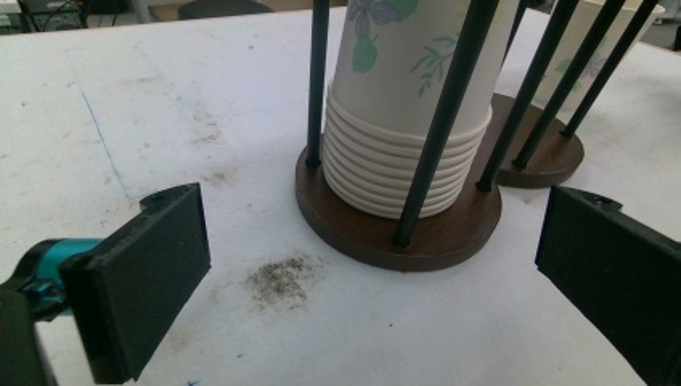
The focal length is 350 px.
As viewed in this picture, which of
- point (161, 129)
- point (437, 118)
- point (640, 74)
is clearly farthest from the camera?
point (640, 74)

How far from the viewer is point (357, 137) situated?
144 mm

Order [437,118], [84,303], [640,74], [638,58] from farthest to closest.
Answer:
[638,58], [640,74], [437,118], [84,303]

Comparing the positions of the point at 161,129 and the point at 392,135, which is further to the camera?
the point at 161,129

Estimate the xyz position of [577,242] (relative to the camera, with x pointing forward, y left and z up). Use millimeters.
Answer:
(84, -58, -12)

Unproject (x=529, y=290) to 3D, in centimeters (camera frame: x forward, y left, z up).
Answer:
(15.2, -8.2, -4.2)

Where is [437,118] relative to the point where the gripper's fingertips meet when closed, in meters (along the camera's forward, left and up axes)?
(-0.003, -0.021, 0.031)

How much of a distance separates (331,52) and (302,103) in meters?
0.116

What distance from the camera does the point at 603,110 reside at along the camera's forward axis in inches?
12.34

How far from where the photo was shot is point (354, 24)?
0.129 meters

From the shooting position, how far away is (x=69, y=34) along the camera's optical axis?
314mm

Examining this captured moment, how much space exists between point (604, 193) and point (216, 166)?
0.765 ft

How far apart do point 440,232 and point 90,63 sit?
295 mm

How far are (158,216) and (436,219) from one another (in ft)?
0.409

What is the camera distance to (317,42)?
142 mm

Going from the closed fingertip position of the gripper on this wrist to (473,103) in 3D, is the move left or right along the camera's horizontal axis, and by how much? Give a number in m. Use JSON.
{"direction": "right", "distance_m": 0.040}

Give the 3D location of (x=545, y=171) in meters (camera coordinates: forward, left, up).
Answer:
(0.206, -0.121, 0.013)

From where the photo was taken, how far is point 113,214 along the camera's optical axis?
161 millimetres

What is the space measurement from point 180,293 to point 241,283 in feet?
0.209

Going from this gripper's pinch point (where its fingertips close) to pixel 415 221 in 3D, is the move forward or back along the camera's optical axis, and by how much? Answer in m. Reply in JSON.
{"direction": "forward", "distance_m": 0.027}

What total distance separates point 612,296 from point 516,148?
16.5cm

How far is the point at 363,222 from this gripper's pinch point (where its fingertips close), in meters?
0.046

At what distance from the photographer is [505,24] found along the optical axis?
0.387 ft

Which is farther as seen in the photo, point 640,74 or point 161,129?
point 640,74

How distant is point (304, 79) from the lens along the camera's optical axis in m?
0.292

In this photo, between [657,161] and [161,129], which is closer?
[161,129]

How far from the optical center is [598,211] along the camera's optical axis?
79 millimetres
